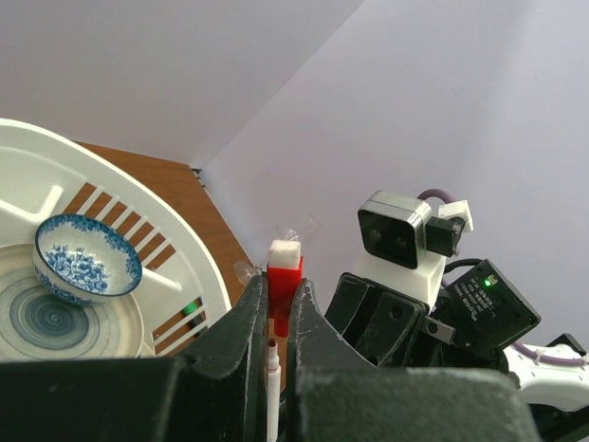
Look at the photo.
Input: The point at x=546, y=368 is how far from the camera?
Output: 38.5 cm
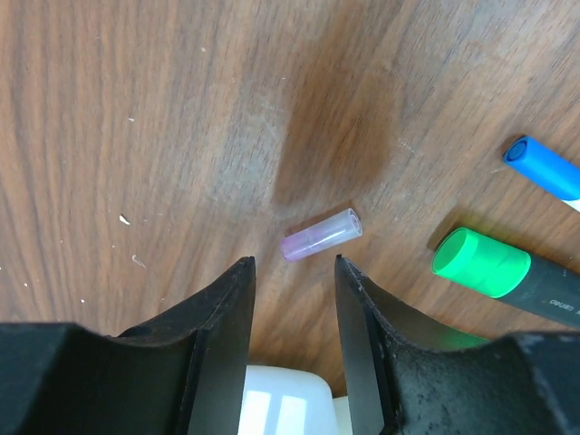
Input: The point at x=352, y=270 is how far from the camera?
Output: 12.4 cm
